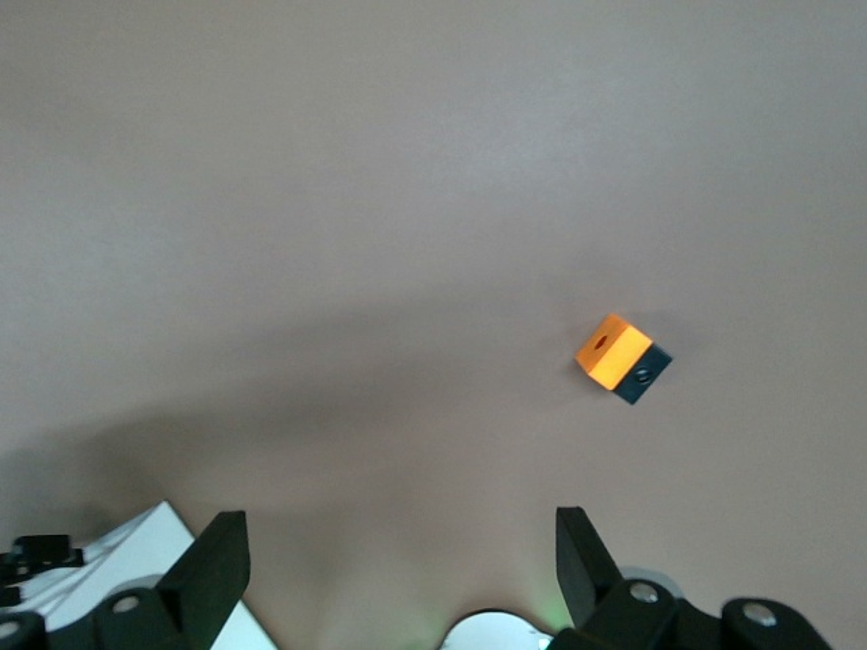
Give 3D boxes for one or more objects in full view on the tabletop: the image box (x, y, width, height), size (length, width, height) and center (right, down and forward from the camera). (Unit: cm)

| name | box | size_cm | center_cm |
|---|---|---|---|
| orange and black block | [576, 314, 96, 90] | [7.3, 7.2, 7.5] | [21.8, 3.5, 61.7] |

